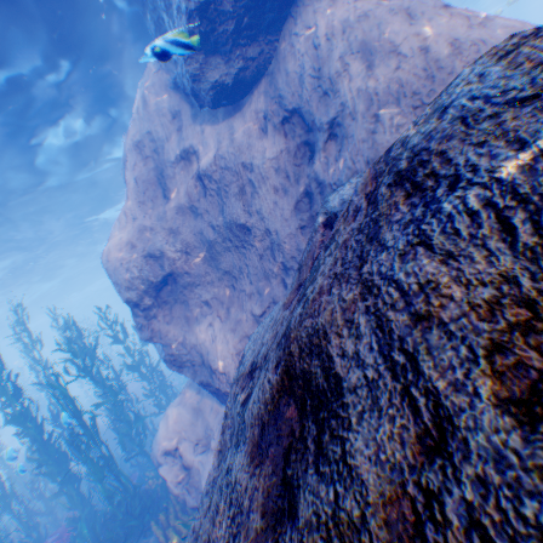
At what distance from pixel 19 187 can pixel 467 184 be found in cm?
1859

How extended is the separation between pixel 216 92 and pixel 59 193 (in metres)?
14.7

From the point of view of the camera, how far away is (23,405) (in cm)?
1120

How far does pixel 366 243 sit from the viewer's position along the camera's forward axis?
1.88 metres

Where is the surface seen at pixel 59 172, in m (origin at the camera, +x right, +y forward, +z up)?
(-9.66, 16.65, 4.53)

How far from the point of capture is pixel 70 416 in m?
10.2

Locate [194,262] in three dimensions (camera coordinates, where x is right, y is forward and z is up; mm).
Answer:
(-1791, 8776, 244)

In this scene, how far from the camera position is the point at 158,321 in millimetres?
8978

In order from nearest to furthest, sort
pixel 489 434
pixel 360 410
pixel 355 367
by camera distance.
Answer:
pixel 489 434, pixel 360 410, pixel 355 367

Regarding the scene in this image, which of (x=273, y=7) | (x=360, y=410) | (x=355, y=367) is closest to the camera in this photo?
(x=360, y=410)

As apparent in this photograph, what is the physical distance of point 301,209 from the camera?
22.9 feet

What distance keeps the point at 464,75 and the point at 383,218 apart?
3.07ft

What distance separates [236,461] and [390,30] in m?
6.08

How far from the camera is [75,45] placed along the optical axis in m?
10.0

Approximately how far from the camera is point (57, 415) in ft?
44.3

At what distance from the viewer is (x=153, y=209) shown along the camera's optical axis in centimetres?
922

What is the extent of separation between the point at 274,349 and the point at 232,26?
22.0ft

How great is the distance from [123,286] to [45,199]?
13.0 meters

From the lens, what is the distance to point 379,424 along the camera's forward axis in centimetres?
126

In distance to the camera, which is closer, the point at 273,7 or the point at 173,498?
the point at 273,7

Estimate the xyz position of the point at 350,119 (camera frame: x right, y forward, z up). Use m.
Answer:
(1.18, 5.78, 2.32)

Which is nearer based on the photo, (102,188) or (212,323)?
(212,323)

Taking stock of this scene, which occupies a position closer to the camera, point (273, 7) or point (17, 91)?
point (273, 7)
